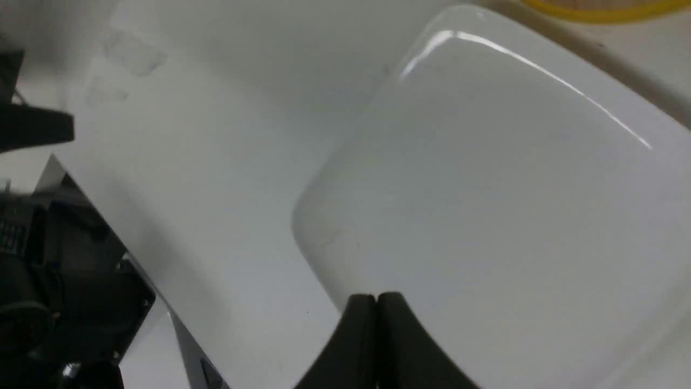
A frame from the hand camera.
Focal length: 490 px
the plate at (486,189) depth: 34.6cm.
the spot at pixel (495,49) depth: 36.0cm.
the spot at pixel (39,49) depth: 85.2cm.
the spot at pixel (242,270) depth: 47.2cm.
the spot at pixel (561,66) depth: 32.4cm.
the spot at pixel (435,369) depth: 8.1cm.
